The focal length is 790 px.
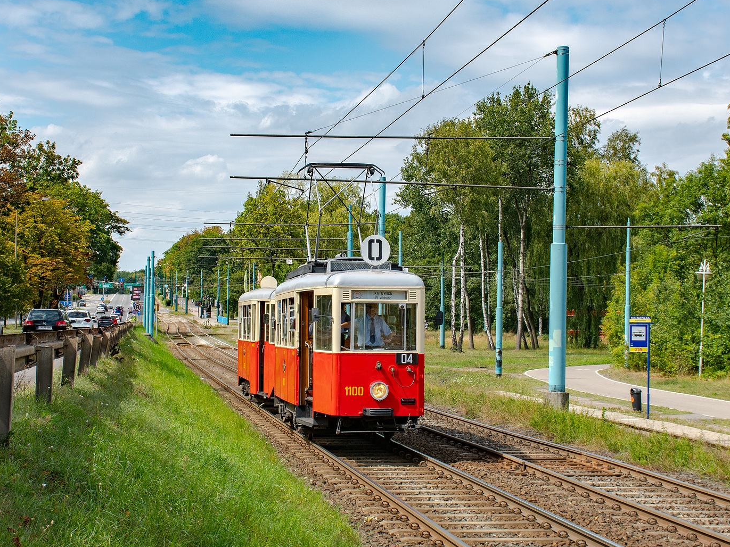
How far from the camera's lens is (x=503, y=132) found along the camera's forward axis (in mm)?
50374

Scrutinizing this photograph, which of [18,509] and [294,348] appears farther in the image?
[294,348]

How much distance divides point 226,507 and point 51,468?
1.74 metres

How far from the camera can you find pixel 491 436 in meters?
15.9

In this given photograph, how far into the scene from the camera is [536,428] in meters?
16.4

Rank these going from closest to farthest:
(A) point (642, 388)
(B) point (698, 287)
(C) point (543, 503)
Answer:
(C) point (543, 503)
(A) point (642, 388)
(B) point (698, 287)

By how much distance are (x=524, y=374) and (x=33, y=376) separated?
20.8 m

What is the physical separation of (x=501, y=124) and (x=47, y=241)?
31731 millimetres

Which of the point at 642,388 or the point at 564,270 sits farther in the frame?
the point at 642,388

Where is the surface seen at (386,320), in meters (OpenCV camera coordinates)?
(0.36, 0.80, 13.36)

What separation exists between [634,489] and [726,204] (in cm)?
1848

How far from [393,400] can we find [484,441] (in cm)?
296

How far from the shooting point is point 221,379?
31.0 meters

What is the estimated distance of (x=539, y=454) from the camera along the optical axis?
45.0 ft

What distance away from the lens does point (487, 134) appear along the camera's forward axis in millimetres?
50878

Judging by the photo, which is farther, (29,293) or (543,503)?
(29,293)

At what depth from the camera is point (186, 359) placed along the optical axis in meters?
42.7

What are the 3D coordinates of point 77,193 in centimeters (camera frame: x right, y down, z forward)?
(-2804, -782, 7695)

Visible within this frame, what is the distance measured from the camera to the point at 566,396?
1760 cm

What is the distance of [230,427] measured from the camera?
14.7 m

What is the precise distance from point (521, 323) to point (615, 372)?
20456 mm

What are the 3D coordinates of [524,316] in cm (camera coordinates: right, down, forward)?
(1209, 329, 5981)

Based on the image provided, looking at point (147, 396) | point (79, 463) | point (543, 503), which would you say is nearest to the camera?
point (79, 463)
